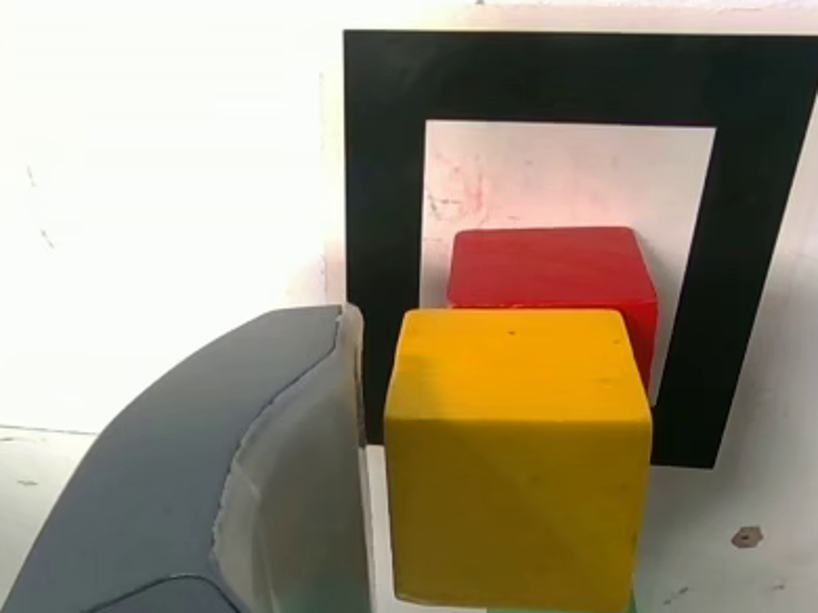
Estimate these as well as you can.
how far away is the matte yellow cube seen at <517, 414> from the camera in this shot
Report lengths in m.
The range from the camera to the matte yellow cube seen at <517, 414> is 0.125m.
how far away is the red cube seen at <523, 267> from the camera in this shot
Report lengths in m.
The range from the camera to the red cube seen at <523, 267> is 0.171m.
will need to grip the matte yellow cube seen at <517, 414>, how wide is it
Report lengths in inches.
Side to side, the width of the matte yellow cube seen at <517, 414> is about 1.6in.
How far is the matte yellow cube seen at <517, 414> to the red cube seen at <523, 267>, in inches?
distance from the matte yellow cube seen at <517, 414> to the red cube seen at <523, 267> is roughly 2.2in
